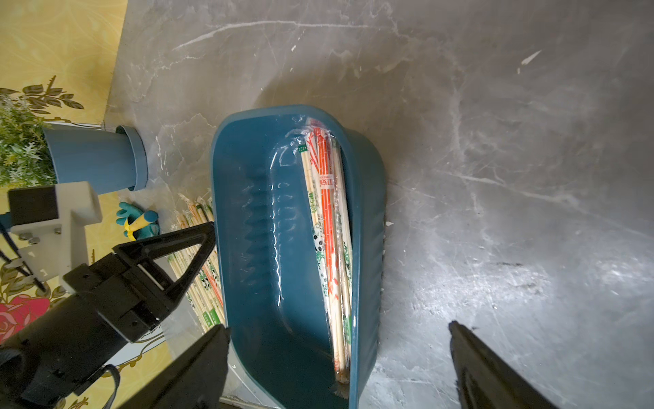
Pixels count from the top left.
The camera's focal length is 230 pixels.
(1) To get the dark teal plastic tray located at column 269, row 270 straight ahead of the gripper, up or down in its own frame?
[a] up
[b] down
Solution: b
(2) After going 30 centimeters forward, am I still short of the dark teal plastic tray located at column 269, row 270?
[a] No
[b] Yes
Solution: a
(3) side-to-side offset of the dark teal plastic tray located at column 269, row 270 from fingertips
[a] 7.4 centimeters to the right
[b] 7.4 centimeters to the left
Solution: b
